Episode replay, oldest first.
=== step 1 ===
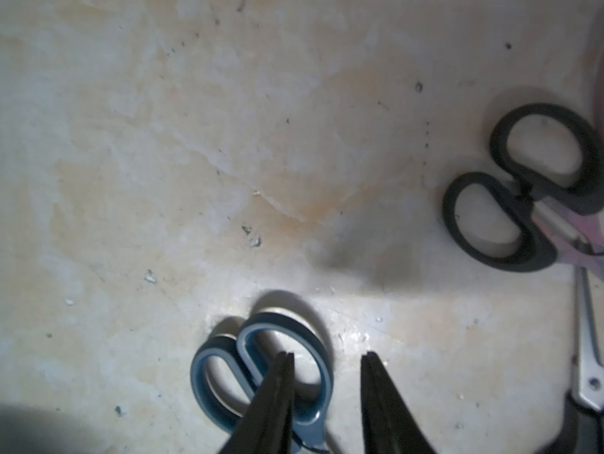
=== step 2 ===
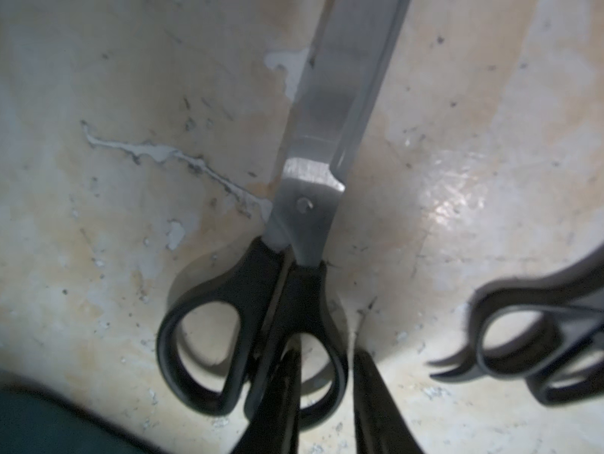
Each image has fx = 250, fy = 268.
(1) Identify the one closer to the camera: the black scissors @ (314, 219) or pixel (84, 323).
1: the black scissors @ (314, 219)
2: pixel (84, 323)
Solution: 1
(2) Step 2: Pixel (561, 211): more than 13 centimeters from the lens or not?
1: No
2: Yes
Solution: 1
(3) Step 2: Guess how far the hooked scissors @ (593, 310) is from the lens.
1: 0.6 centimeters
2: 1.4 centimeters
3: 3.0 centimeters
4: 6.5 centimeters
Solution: 4
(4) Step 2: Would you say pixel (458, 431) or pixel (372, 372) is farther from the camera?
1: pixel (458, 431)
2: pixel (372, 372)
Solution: 1
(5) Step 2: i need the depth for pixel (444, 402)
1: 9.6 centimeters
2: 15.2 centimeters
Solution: 1
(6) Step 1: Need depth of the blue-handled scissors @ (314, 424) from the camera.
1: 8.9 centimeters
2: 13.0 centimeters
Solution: 2
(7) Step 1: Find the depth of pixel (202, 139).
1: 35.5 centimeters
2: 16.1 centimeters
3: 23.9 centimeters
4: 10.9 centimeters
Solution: 4
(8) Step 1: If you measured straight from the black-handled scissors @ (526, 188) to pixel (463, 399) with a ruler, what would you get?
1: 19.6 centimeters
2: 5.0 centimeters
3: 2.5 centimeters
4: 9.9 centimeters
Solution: 4
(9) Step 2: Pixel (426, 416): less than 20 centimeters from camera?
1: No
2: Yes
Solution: 2
